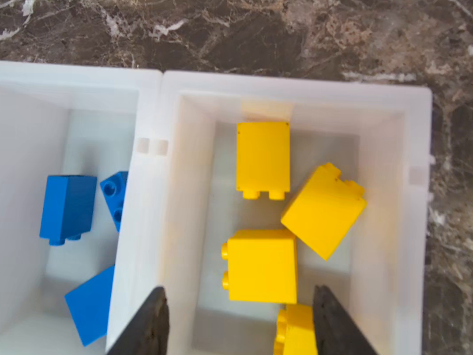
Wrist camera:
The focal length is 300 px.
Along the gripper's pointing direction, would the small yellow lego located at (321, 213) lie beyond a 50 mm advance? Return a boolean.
True

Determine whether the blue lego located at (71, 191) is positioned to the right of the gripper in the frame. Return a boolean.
False

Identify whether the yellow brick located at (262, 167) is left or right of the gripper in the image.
Right

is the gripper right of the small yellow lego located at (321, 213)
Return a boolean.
False

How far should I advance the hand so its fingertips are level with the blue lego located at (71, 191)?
10.2 cm

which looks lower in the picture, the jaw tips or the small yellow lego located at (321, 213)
The jaw tips

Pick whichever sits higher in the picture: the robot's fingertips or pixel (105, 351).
The robot's fingertips

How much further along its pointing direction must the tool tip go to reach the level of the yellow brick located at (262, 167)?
8.7 cm

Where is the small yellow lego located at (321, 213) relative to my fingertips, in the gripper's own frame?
4.8 cm to the right, 2.5 cm down, 6.9 cm forward

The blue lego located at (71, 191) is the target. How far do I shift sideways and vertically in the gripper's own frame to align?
11.0 cm to the left, 3.5 cm down

